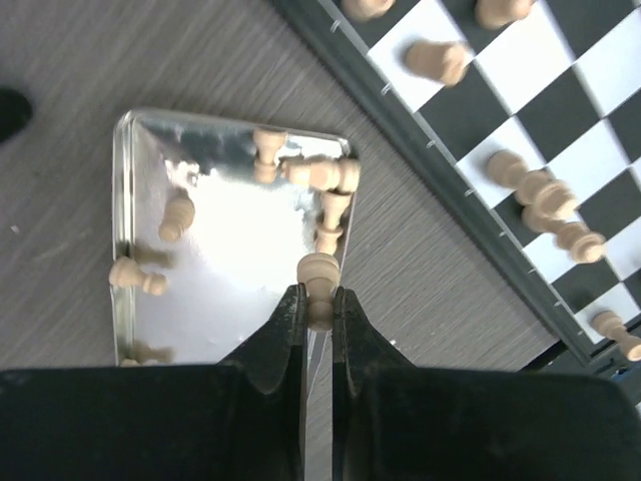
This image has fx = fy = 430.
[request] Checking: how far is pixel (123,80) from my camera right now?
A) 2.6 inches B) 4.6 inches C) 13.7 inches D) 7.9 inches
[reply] D
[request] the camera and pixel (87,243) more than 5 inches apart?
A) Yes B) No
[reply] A
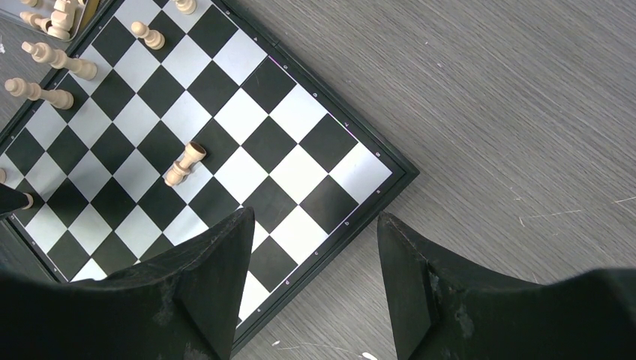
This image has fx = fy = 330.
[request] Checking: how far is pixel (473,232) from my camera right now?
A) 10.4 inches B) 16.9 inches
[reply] A
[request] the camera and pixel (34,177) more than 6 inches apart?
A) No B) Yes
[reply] B
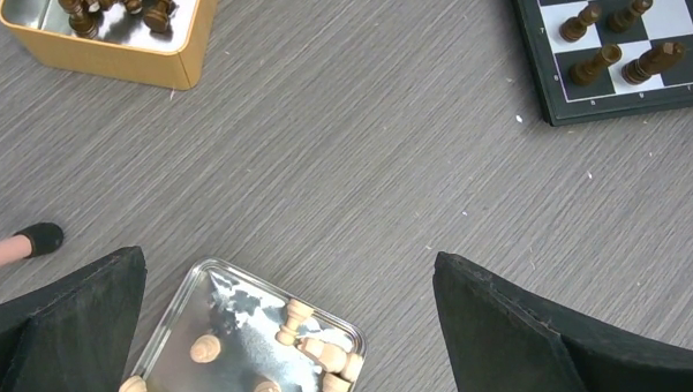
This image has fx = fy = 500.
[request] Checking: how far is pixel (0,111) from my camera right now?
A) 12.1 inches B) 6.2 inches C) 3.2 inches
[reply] A
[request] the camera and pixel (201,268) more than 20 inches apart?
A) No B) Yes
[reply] A
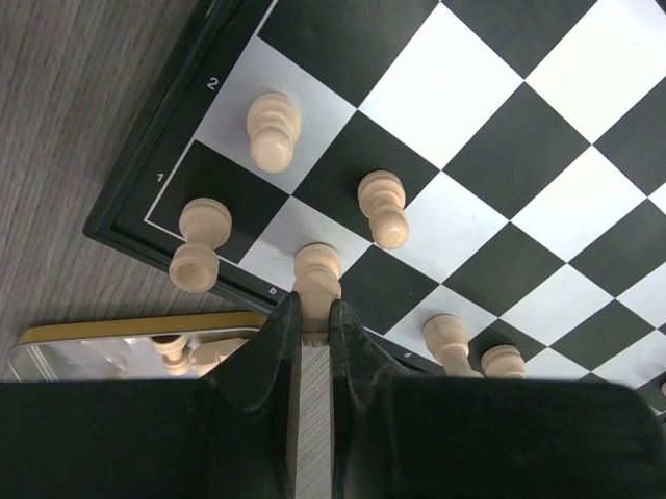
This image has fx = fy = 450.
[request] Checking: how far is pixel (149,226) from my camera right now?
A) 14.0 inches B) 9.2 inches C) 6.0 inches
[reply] C
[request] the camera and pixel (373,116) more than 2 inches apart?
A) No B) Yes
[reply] B
